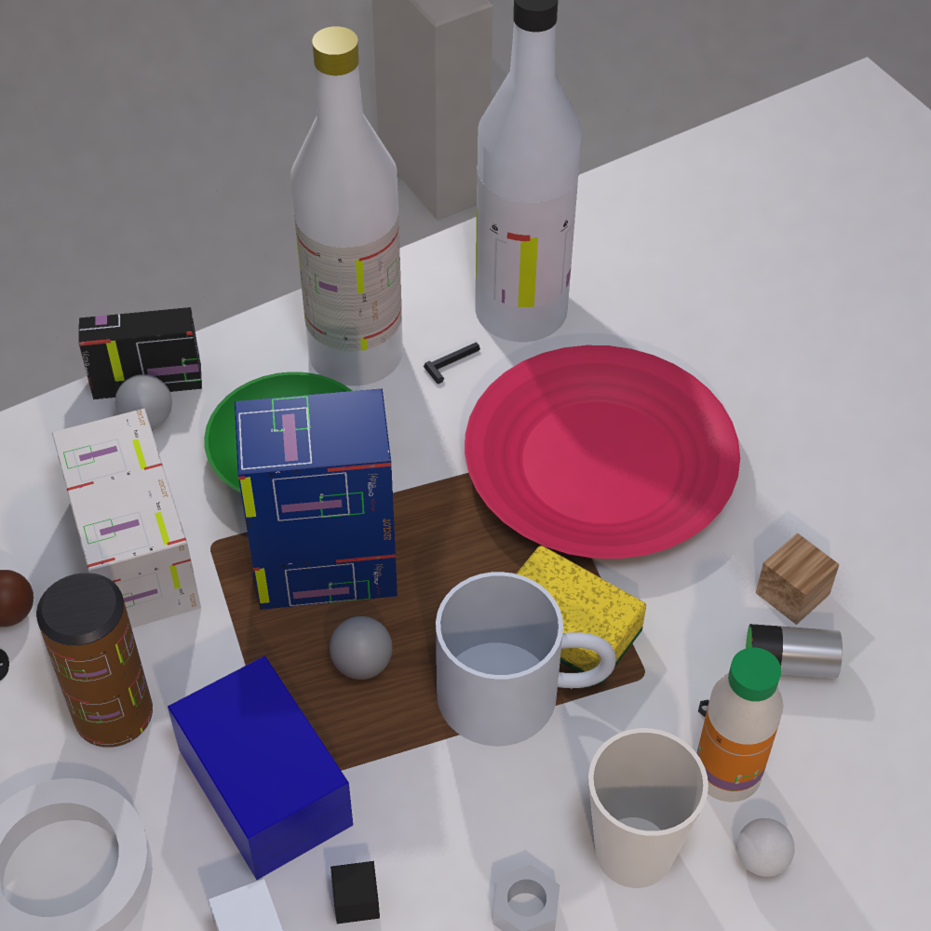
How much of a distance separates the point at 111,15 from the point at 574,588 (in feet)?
7.114

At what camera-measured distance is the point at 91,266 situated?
101.29 inches

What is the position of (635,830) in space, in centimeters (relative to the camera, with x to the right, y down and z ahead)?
(9.9, 21.2, 95.5)

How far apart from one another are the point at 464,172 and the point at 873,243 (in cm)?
127.6

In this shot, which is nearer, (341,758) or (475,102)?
(341,758)

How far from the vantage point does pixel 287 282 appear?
255.4cm

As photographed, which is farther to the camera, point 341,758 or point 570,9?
point 570,9

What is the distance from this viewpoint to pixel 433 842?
1053 mm

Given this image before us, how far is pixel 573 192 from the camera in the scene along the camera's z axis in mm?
1227

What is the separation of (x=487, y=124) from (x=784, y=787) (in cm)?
50.9

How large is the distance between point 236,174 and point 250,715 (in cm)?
180.2

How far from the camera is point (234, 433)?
125.1 centimetres

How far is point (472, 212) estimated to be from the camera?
104.55 inches

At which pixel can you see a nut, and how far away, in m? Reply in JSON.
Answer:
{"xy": [528, 884], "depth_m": 1.022}

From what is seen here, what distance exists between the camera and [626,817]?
1.060 m

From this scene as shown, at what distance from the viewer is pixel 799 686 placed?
1.127 m

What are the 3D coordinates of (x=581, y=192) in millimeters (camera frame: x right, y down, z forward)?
(101, -239, 1437)

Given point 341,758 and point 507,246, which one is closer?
point 341,758
